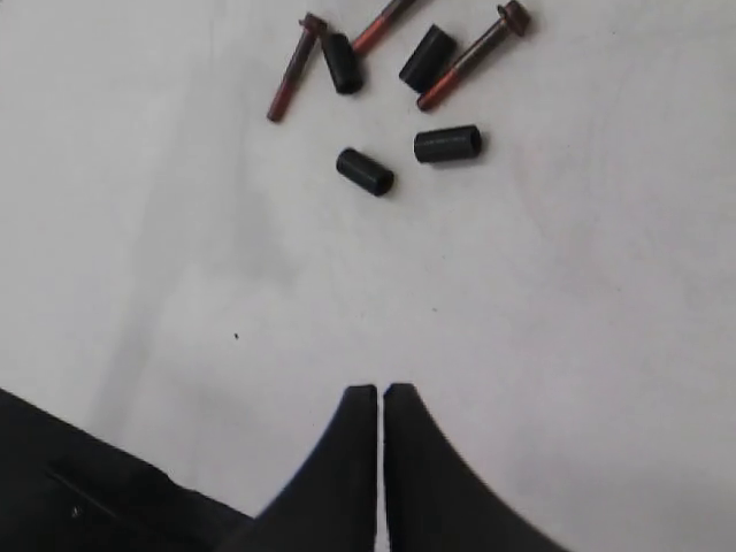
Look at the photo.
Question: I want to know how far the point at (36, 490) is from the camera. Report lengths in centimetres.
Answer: 51.2 cm

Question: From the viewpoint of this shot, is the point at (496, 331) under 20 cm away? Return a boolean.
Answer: false

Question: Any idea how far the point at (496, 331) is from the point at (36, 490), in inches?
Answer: 17.9 in

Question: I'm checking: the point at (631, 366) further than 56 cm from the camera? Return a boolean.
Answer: false

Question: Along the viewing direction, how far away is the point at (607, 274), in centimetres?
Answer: 27.4 cm

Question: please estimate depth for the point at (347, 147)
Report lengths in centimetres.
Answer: 36.0 cm

